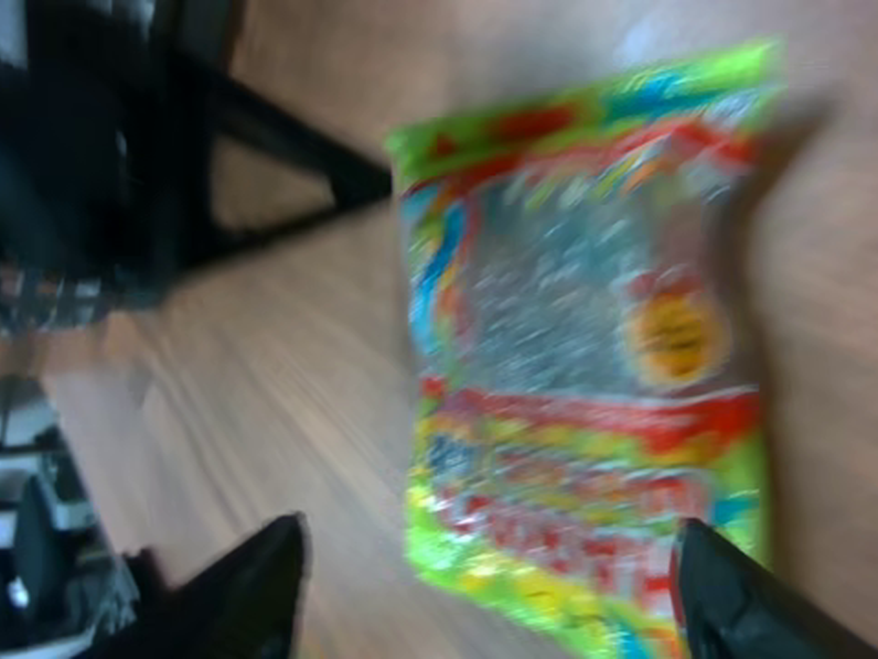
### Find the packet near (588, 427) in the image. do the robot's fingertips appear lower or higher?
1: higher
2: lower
2: lower

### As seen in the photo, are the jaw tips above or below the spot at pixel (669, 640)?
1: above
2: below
1: above

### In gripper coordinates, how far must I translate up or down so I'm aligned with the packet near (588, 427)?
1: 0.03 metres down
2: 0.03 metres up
1: 0.03 metres down

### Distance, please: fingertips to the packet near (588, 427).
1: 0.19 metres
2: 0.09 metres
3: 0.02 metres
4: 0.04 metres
2: 0.09 metres

